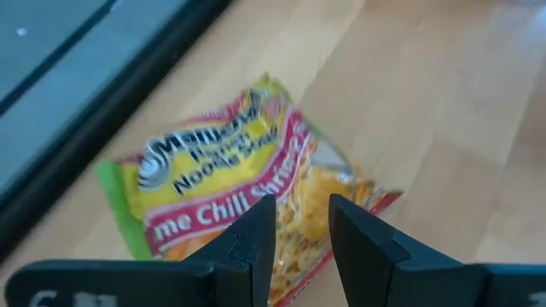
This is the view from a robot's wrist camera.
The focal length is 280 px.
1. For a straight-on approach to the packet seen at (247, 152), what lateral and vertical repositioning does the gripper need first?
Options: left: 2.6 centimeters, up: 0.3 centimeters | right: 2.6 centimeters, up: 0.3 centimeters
left: 2.6 centimeters, up: 0.3 centimeters
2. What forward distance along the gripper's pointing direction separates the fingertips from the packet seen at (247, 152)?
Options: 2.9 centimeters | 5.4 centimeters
5.4 centimeters
